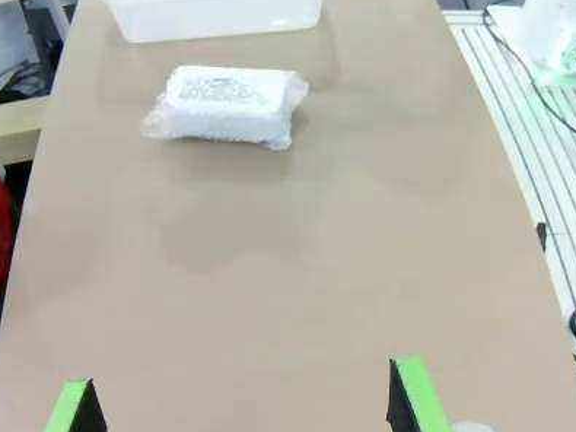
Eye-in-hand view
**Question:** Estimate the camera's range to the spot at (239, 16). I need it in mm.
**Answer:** 713 millimetres, roughly.

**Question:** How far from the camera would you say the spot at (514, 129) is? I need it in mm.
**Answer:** 824 millimetres or so.

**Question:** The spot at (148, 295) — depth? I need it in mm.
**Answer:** The depth is 525 millimetres.

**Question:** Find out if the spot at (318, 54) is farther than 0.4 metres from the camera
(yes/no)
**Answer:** yes

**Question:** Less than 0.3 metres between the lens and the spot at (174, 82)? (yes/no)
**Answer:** no

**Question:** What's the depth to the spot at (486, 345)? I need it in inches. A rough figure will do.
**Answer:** 19 inches.

